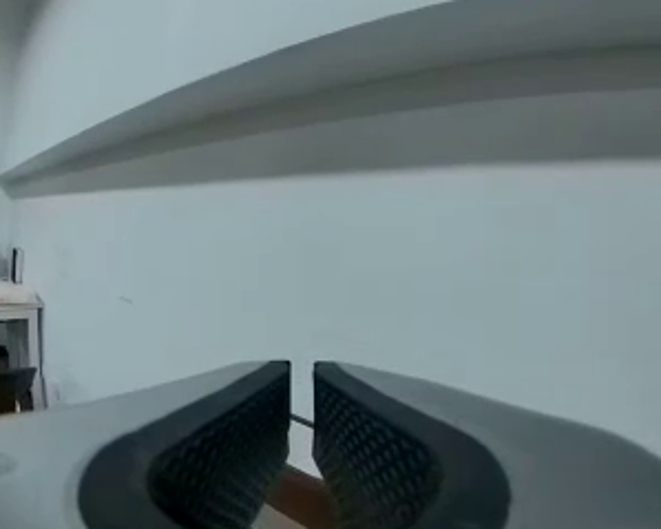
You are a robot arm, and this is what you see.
Quick one: depth of the surface at <208, 63>? Report lengths in centimetres. Answer in a sentence. Answer: I'd estimate 47.7 centimetres.
Quick one: depth of the surface at <204, 324>? Report lengths in centimetres. Answer in a sentence. Answer: I'd estimate 74.4 centimetres.
Quick one: depth of the surface at <25, 83>? Report lengths in centimetres. Answer in a sentence. Answer: I'd estimate 133.3 centimetres.
Quick one: depth of the surface at <359, 233>? Report lengths in centimetres. Answer in a sentence. Answer: I'd estimate 54.6 centimetres.
Quick one: depth of the surface at <474, 339>? Report lengths in centimetres. Answer in a sentence. Answer: I'd estimate 47.0 centimetres.
Quick one: depth of the surface at <491, 116>? Report lengths in centimetres. Answer in a sentence. Answer: I'd estimate 43.0 centimetres.
